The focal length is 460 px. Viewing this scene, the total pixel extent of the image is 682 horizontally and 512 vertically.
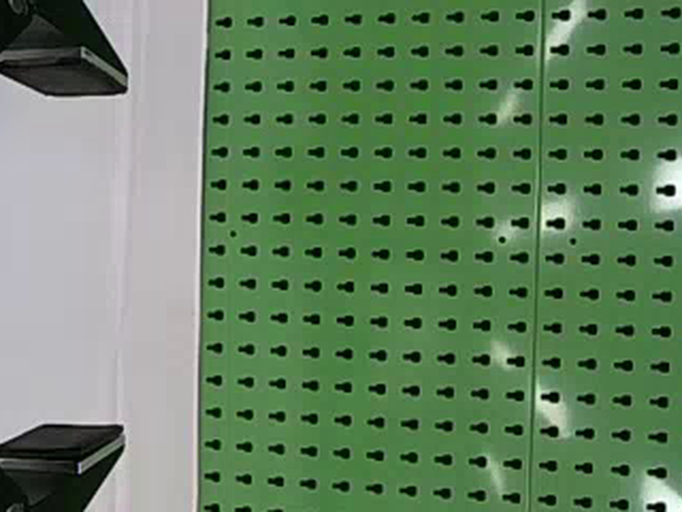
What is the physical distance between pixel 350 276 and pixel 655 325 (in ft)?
1.312

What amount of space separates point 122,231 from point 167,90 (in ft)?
0.675

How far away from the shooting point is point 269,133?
63.2cm

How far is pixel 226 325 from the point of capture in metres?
0.655

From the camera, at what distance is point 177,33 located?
2.011 feet

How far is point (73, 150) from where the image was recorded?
16.74 inches

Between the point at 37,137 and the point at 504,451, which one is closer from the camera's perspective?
the point at 37,137

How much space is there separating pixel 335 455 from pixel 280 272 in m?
0.267

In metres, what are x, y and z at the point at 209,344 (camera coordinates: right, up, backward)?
(-0.188, -0.127, -0.660)

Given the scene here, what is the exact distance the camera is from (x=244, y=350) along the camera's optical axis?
657 mm

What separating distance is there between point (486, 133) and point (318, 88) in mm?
238

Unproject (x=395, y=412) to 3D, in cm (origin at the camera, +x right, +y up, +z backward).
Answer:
(7.4, -21.4, -62.5)

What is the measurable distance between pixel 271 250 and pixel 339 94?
9.12 inches

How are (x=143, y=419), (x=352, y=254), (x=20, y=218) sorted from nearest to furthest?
(x=20, y=218), (x=143, y=419), (x=352, y=254)

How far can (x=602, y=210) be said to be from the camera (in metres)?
0.586

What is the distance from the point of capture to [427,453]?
619 millimetres

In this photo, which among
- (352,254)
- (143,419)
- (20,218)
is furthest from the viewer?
(352,254)

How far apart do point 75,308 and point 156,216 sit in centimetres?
16.9

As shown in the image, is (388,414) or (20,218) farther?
(388,414)

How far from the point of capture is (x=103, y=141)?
0.466 meters

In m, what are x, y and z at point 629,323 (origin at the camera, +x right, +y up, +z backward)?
(0.374, -0.087, -0.586)

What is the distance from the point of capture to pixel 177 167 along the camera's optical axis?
2.024ft

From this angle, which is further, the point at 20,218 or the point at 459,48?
the point at 459,48
